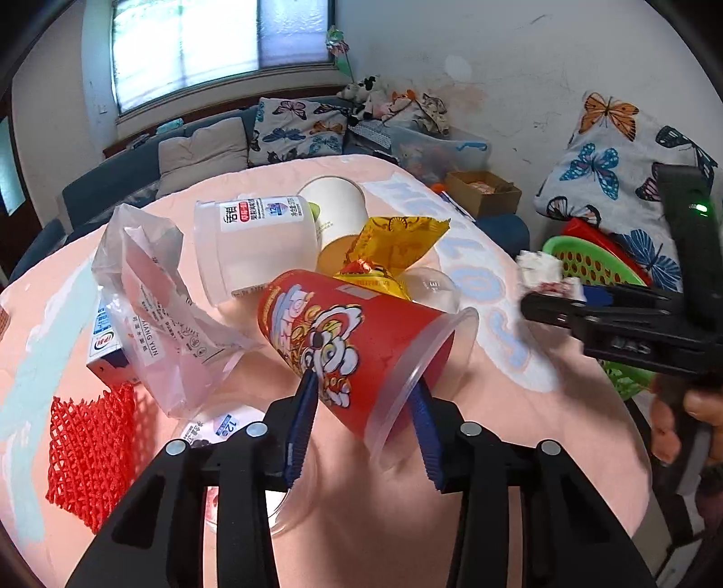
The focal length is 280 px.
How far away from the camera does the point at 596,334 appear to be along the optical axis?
0.102 metres

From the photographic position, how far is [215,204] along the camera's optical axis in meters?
0.182

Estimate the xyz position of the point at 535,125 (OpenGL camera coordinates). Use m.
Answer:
(0.665, 0.698, -0.733)

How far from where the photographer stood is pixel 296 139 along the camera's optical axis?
4.654 feet

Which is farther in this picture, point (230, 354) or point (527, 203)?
point (527, 203)

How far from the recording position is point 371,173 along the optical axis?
44.0 cm

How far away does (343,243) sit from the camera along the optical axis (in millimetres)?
212

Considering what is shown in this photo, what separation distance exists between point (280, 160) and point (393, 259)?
157.4cm

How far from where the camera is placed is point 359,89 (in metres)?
1.441

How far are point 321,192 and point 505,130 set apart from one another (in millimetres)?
1106

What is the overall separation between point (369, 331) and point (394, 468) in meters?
0.089

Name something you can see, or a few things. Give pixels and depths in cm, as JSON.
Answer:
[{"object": "paper ball", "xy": [542, 272], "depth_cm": 16.2}, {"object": "red printed plastic cup", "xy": [357, 335], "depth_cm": 11.3}, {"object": "yellow wrapper", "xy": [393, 244], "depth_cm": 17.0}, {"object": "basket", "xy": [592, 263], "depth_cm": 34.4}]

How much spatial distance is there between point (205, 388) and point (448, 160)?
116.5 cm

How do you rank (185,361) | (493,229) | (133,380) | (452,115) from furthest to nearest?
(452,115) → (493,229) → (133,380) → (185,361)

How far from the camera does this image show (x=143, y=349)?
13.8cm

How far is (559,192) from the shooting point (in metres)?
0.589

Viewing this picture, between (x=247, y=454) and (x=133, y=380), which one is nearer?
(x=247, y=454)

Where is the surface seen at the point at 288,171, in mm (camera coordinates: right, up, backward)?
(-130, 247, -449)
